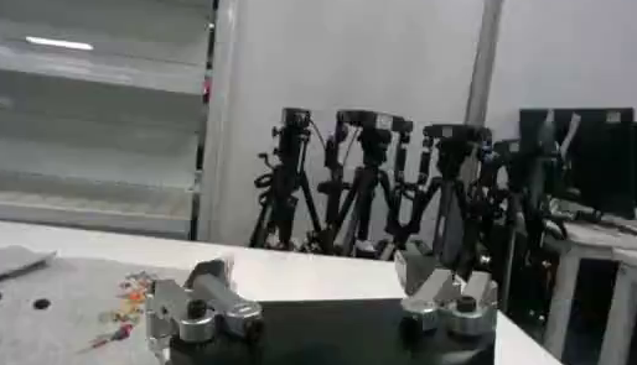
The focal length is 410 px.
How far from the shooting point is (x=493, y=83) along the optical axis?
72.31 inches

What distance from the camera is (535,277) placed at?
51.72 inches

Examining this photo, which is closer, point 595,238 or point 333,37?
point 595,238

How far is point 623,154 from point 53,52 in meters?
1.89

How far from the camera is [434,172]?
1.49m

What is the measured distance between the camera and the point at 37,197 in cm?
110.0

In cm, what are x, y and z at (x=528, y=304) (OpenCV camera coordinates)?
(69.4, 40.4, 136.8)

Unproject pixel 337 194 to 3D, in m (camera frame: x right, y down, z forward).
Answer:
(0.057, 0.037, 1.246)

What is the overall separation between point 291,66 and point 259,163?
0.42 metres

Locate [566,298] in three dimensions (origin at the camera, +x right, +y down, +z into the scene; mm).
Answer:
(799, 374, 1331)

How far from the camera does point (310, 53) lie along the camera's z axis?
1675 mm

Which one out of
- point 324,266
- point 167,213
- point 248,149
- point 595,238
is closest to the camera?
point 324,266

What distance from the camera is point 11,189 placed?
3.792 feet

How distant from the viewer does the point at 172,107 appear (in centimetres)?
139.0

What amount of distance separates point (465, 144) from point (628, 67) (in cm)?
123.1

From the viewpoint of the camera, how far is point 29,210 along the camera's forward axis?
3.280ft

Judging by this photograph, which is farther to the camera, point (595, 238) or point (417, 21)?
point (417, 21)

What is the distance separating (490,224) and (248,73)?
1055 mm

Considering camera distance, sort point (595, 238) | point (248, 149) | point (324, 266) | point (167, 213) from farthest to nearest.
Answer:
point (248, 149)
point (595, 238)
point (167, 213)
point (324, 266)

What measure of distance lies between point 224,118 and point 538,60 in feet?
4.63

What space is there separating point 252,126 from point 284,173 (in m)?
0.50

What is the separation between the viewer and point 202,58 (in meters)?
1.43

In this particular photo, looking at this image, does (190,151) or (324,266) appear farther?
(190,151)
